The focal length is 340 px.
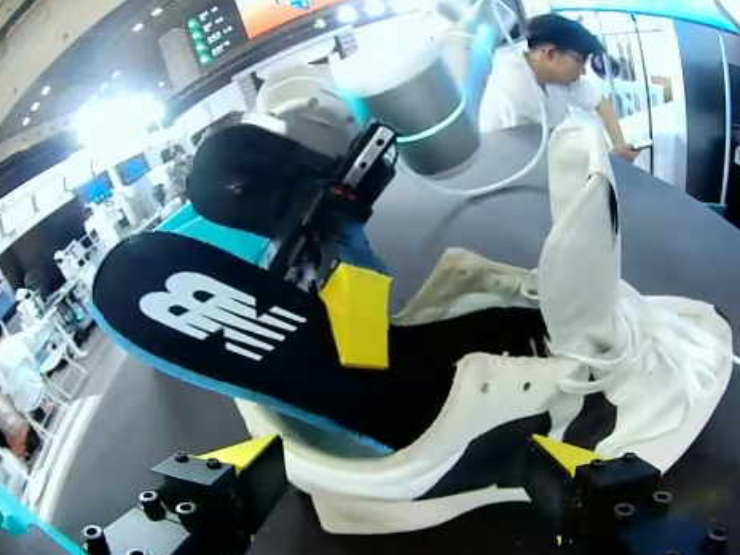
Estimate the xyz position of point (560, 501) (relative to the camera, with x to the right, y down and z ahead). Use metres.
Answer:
(0.051, 0.061, 0.066)

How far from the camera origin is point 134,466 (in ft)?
0.85

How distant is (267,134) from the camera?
16.5cm

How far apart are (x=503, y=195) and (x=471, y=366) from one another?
0.44 m

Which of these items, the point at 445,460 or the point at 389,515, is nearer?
the point at 445,460

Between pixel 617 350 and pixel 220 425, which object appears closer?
pixel 617 350

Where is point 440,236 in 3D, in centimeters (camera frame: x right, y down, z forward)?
(9.0, -5.3, 42.7)

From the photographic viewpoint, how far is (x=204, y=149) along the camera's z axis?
0.517 feet

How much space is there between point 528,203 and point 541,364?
0.39 meters

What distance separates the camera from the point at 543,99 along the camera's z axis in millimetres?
923

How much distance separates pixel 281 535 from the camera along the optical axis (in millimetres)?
169

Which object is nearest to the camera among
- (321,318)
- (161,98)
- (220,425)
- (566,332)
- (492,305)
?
(566,332)

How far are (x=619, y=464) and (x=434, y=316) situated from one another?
0.11 meters

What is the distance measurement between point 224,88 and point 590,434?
755.8 centimetres

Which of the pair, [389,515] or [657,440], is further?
[389,515]

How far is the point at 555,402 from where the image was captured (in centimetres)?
10.7

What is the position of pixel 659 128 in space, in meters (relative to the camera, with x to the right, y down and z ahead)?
(1.554, -0.904, 1.220)

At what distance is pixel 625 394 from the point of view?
109 millimetres

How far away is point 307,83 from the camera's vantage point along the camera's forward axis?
10.08 inches

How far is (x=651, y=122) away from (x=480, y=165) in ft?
4.86

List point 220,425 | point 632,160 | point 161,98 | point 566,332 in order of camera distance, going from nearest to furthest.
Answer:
point 566,332, point 220,425, point 632,160, point 161,98

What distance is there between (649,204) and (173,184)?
672.5 centimetres

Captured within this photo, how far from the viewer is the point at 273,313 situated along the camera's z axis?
12.0cm
